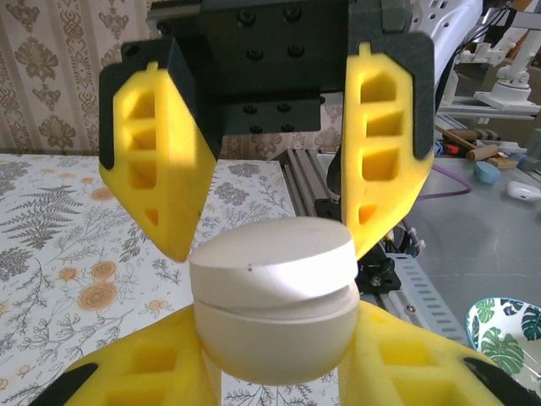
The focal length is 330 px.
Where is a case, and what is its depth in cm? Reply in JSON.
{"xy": [275, 296], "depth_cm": 6.2}
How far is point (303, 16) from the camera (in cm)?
11.3
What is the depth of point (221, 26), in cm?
11.8
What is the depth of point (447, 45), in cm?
35.8
